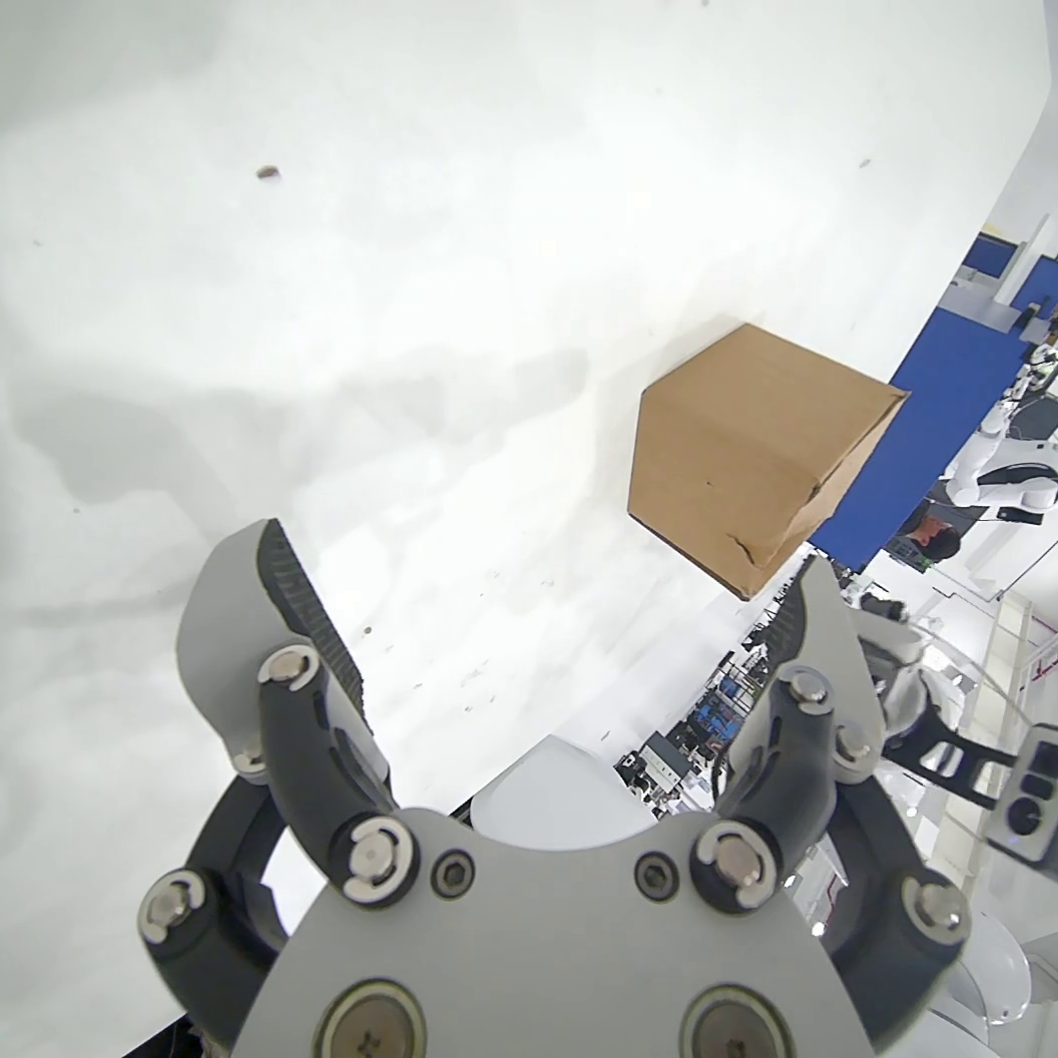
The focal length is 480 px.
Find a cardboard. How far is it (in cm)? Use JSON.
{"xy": [754, 439], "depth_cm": 18.6}
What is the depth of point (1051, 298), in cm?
199.7
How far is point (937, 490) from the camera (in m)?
2.079
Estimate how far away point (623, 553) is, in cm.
30.5
